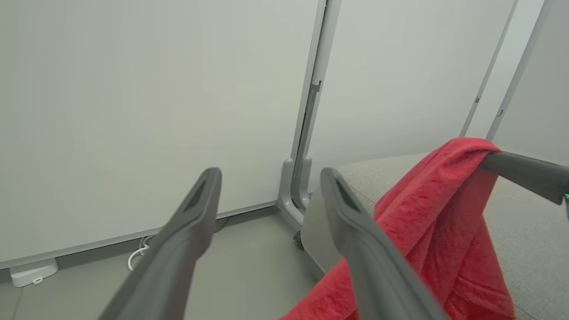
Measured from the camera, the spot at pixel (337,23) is 744 millimeters away.
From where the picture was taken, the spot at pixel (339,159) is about 1011 millimeters away.
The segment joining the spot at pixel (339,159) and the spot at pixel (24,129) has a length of 890 millimeters.
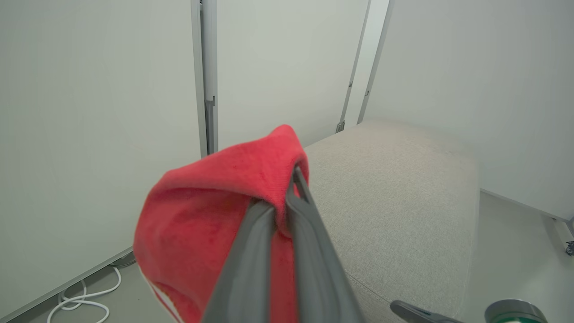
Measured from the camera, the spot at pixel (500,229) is 931 millimeters away.
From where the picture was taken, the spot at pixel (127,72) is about 490 millimeters away.
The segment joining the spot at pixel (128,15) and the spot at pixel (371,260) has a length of 698 millimeters.
